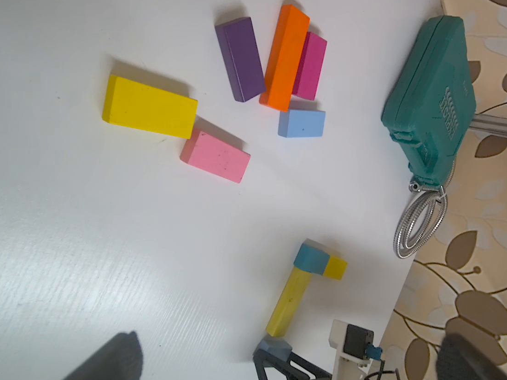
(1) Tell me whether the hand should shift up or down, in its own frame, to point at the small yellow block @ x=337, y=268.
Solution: Down.
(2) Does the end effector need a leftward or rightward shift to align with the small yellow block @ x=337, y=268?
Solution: Right.
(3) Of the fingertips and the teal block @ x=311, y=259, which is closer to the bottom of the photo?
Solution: The fingertips.
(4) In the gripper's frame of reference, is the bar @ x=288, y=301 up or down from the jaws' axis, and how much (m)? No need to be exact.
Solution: Down 0.24m.
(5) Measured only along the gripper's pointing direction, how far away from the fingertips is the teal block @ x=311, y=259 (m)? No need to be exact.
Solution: ~0.26m.
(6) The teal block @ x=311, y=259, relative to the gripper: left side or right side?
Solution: Right.
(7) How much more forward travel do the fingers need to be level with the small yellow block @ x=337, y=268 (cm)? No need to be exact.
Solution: ~30cm.
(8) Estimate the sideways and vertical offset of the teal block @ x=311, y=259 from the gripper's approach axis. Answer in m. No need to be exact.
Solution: Right 0.03m and down 0.20m.
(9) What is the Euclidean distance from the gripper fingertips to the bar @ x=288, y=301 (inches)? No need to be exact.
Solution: ~13in.
